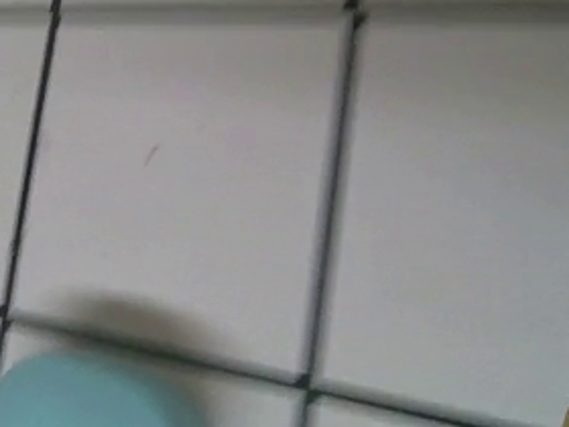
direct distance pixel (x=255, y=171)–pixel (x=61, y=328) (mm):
76
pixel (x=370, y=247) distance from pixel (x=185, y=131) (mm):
63
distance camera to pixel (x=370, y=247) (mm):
211
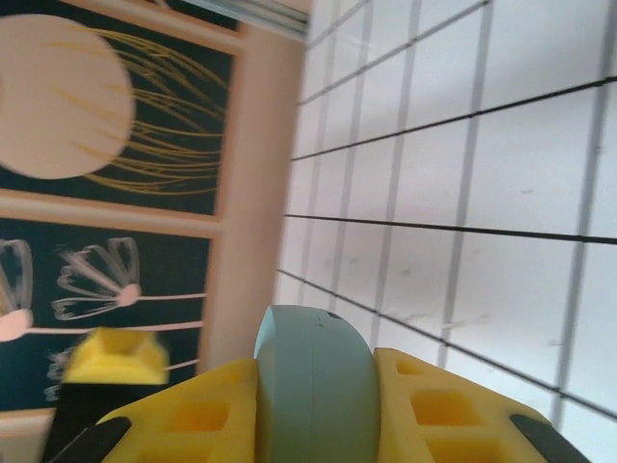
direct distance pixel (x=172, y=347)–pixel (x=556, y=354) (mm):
628
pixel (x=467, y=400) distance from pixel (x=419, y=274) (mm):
313
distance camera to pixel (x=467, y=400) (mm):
68
